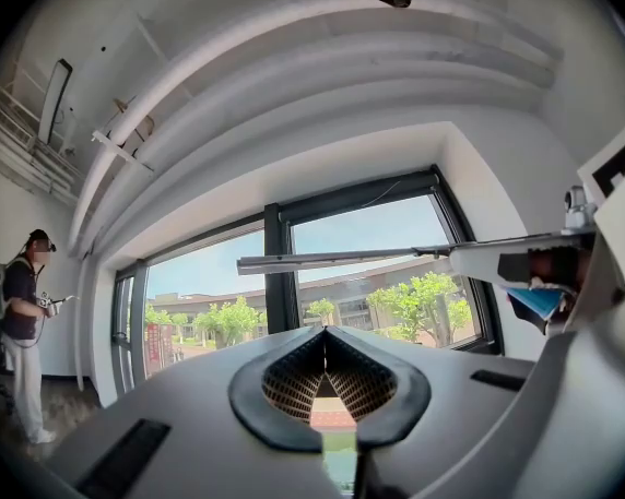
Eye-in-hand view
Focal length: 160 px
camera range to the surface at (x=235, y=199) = 78.8 cm
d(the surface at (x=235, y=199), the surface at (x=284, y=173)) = 30.5 cm
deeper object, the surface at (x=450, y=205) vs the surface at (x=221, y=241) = the surface at (x=221, y=241)
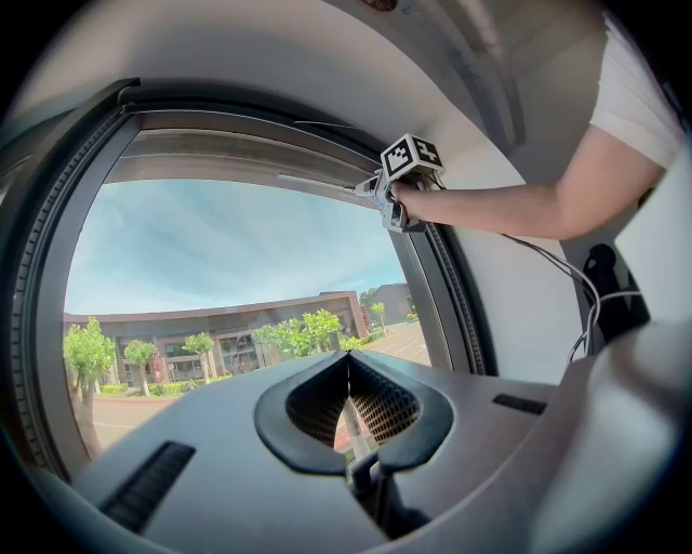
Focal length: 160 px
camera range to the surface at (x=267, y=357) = 30.7 cm
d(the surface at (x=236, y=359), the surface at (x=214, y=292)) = 14.7 cm
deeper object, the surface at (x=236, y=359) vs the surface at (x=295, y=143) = the surface at (x=295, y=143)
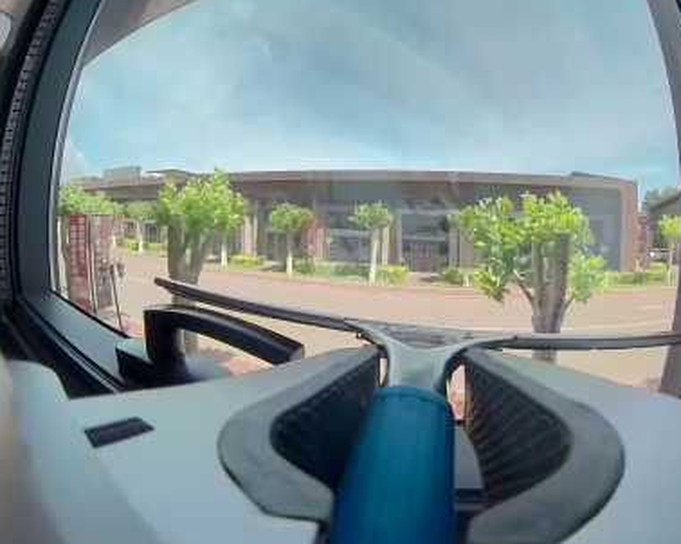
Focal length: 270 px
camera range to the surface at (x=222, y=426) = 6.2 cm
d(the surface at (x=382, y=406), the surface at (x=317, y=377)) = 2.8 cm
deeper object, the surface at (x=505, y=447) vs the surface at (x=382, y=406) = the surface at (x=382, y=406)
